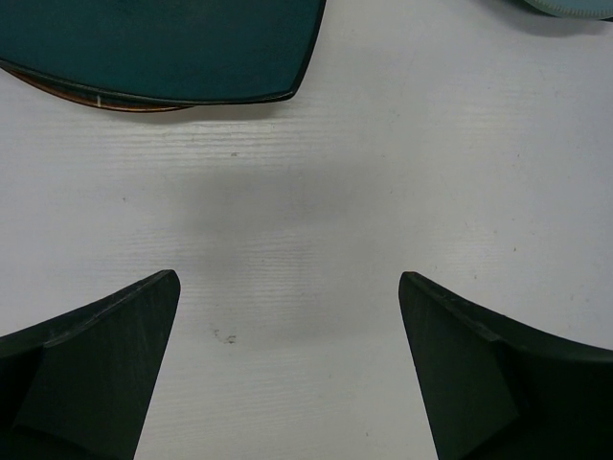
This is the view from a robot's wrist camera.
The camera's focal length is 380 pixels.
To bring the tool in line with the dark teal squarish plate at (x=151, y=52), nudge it left.
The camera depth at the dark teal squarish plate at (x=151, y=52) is 0.184m.
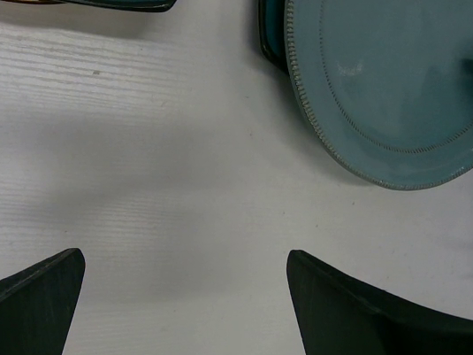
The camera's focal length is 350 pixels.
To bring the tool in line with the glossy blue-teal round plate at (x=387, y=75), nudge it right.
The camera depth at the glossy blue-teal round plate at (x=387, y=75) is 0.251m.
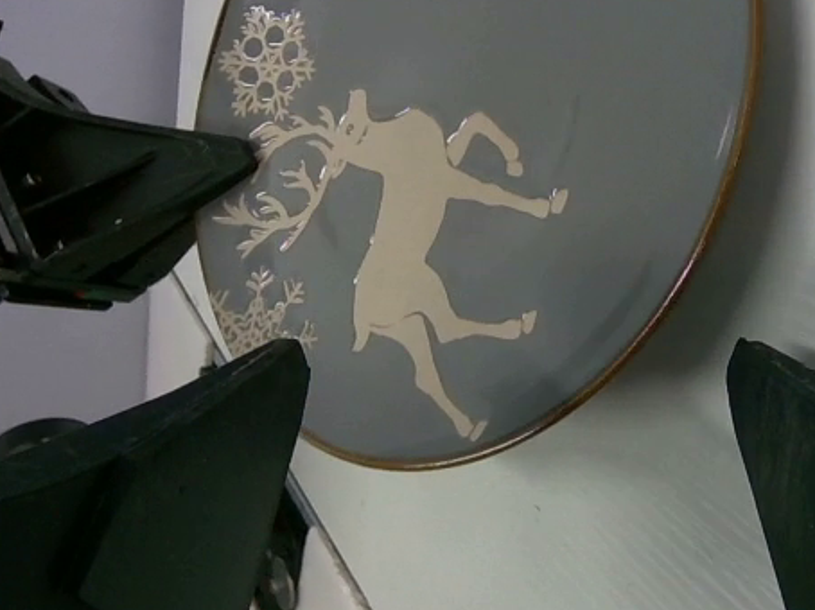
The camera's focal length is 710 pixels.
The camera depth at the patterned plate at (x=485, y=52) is 0.208m.
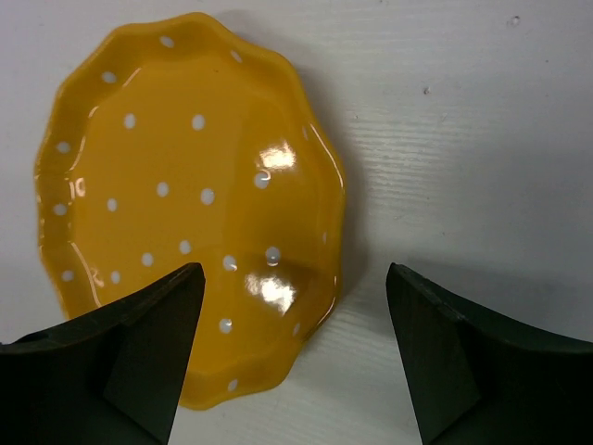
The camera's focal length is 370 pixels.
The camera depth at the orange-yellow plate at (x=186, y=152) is 0.188m.
